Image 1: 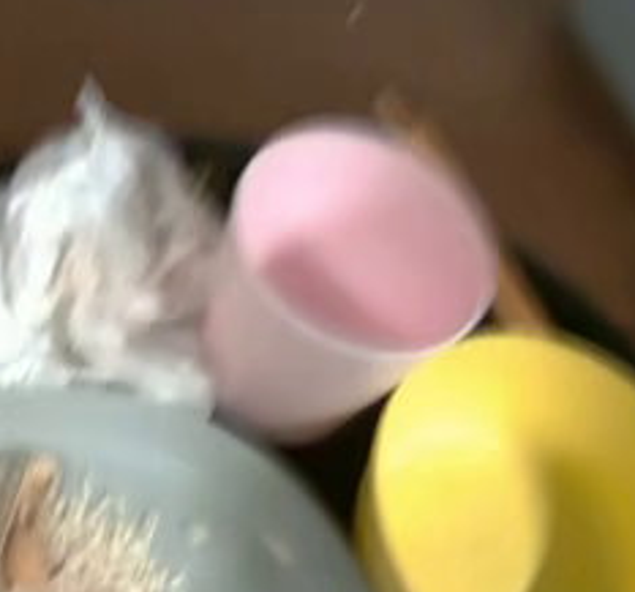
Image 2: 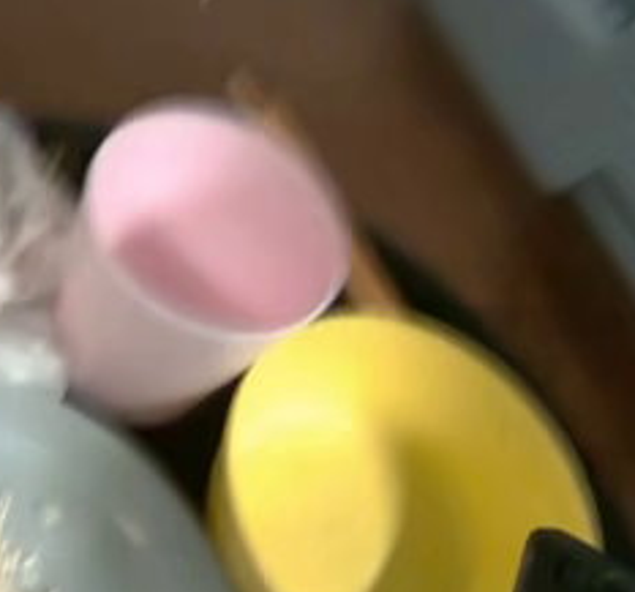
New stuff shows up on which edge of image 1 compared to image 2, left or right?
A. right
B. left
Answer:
B.
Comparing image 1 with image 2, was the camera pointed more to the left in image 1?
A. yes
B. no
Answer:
A.
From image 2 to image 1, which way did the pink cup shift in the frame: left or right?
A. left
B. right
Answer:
B.
